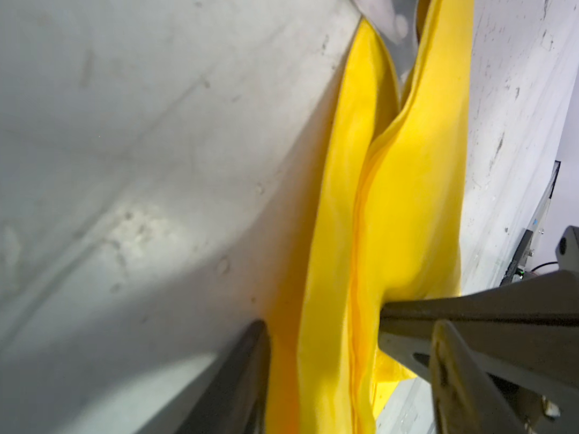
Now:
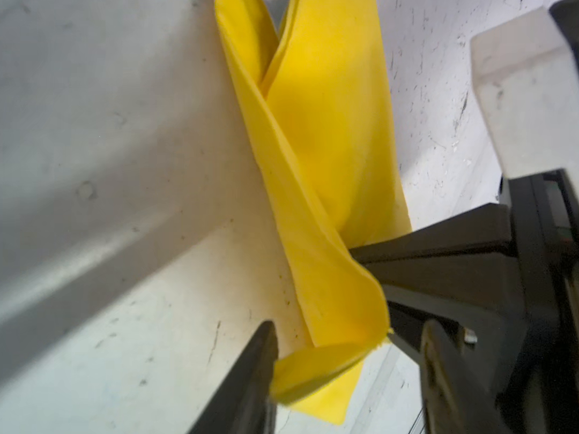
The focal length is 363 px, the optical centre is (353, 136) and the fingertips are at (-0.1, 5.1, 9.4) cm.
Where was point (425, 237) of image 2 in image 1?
[500, 299]
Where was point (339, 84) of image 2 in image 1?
[437, 145]
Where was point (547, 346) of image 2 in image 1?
out of view
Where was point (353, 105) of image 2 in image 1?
[442, 163]
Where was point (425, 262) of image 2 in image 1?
[505, 328]
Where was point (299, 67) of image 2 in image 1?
[413, 131]
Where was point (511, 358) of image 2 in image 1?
out of view
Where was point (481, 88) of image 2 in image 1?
out of view
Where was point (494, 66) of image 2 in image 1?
out of view
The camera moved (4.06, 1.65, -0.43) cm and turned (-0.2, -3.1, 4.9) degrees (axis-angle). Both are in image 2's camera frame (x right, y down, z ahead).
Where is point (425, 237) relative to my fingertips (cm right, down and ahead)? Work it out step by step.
Match in image 1: (500, 299)
Lens distortion: small
Corrected for the turn = (500, 299) rotated by (0.2, 3.1, -4.9) degrees = (537, 287)
Disparity in x = 537 − 425 = 112 px
Pixels from centre = 537 − 353 = 184 px
Depth = (focal length × move right − pixels from centre × move ahead) / disparity = (363 × 4.06 − 184 × (-0.43)) / 112 = (1473.78 − (-79.12)) / 112 = 1552.9 / 112 = 13.9 cm
Right of the camera ≈ 2.8 cm
Down from the camera ≈ 3.6 cm
From the fingertips = (right, down, depth) − fingertips = (2.8, 3.6, 13.9) − (-0.1, 5.1, 9.4) = (2.9, -1.5, 4.5) cm
Between the fingers? no
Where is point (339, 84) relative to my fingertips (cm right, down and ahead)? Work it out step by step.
Match in image 1: (437, 145)
Lens distortion: small
Corrected for the turn = (437, 145) rotated by (0.2, 3.1, -4.9) degrees = (458, 136)
Disparity in x = 458 − 339 = 119 px
Pixels from centre = 458 − 353 = 105 px
Depth = (focal length × move right − pixels from centre × move ahead) / disparity = (363 × 4.06 − 105 × (-0.43)) / 119 = (1473.78 − (-45.15)) / 119 = 1518.93 / 119 = 12.8 cm
Right of the camera = (x − centre x) × depth / focal length = (339 − 353) × 12.8 / 363 = -0.5 cm
Down from the camera = (y − centre y) × depth / focal length = (84 − 136) × 12.8 / 363 = -1.8 cm
From the fingertips = (right, down, depth) − fingertips = (-0.5, -1.8, 12.8) − (-0.1, 5.1, 9.4) = (-0.4, -6.9, 3.4) cm
Between the fingers? no
